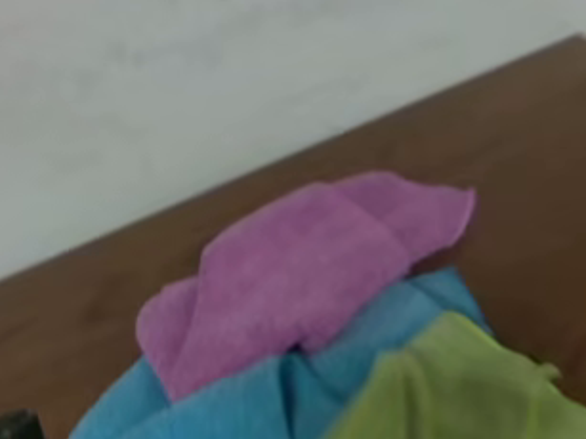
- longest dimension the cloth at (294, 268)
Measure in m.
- 0.254 meters
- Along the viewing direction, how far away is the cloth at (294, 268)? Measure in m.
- 0.413 meters
